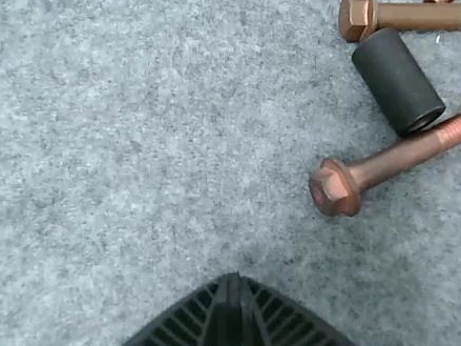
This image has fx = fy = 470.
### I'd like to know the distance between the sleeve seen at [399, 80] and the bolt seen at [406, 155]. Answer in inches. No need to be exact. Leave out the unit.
1

